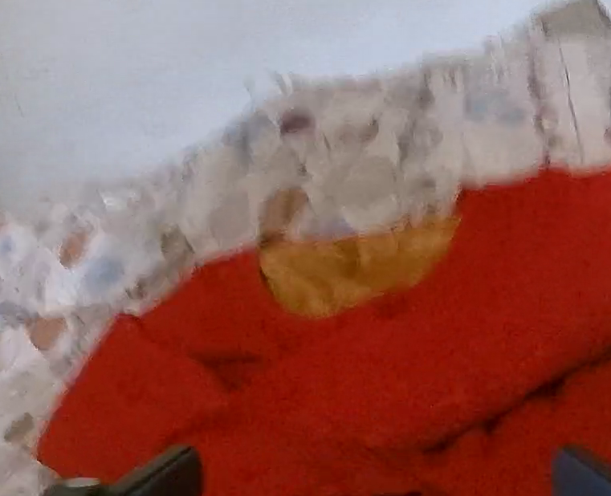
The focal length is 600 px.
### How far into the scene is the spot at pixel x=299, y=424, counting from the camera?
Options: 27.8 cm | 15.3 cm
27.8 cm

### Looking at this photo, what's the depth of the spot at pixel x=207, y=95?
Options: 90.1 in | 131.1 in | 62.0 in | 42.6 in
62.0 in

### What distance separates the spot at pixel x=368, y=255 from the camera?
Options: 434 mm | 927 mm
434 mm

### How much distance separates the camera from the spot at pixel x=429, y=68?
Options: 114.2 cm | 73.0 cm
73.0 cm

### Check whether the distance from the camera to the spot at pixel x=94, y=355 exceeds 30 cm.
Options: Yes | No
Yes

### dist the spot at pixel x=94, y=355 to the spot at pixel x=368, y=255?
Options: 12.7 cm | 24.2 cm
24.2 cm

